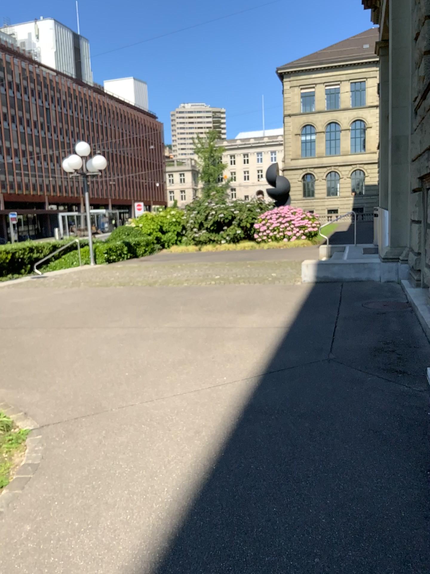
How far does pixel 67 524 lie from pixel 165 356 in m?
2.63

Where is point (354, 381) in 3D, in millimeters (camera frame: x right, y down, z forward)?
(1181, 848, 4062)

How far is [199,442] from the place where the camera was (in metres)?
3.20

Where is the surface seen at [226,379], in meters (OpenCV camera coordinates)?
(0.11, 0.88, 4.33)

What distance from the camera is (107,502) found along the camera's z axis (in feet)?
8.46

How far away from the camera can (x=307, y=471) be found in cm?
278

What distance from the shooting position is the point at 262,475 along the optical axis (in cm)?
276

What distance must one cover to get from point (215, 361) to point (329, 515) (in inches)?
100

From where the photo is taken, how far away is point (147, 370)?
461 cm

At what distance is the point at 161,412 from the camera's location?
369cm

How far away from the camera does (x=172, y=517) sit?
2.43 metres

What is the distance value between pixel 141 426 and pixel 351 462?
4.85ft

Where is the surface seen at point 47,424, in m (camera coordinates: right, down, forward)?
(-1.23, 1.05, 3.53)

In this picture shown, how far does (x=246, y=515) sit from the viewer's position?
94.8 inches

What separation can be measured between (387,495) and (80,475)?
68.1 inches

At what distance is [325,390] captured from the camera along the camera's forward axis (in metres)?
3.92
